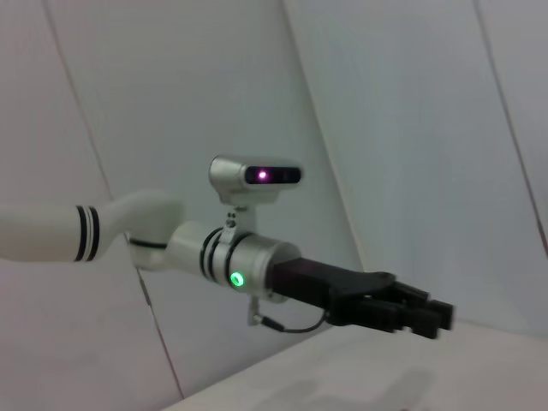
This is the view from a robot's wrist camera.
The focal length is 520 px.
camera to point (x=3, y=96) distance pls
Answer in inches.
31 inches.
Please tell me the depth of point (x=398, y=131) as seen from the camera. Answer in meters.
0.86 meters.
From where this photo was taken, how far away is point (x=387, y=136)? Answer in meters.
0.89 meters.
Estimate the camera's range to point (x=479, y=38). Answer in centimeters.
69 centimeters.
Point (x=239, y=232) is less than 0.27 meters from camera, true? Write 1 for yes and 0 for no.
0
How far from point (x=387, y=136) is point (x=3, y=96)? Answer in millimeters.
608 millimeters.
